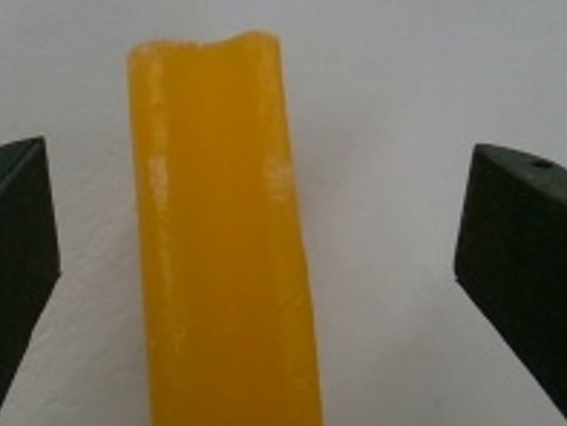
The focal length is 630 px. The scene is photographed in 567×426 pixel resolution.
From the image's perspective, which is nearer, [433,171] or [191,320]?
[191,320]

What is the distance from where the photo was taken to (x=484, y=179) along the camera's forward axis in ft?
0.34

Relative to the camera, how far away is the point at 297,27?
0.19 meters

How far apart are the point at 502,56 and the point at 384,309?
0.275 ft

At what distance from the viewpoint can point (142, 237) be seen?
0.11 m

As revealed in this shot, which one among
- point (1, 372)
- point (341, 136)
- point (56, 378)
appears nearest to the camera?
point (1, 372)

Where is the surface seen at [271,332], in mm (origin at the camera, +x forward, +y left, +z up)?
(101, 2, -19)

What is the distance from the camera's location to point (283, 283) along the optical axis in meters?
0.10

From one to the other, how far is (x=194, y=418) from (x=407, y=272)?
3.61 inches

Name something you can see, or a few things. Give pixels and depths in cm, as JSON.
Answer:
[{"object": "yellow bar", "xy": [225, 297], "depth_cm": 10.2}]

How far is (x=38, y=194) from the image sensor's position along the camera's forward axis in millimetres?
97

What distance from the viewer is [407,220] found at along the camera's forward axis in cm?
17.7

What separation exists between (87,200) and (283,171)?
8.1 centimetres

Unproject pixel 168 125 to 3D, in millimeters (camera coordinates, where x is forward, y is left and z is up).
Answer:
(108, 20, 15)

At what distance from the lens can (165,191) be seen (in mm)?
105

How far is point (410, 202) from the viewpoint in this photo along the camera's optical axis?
0.18 metres

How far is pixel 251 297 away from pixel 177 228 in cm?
1.7
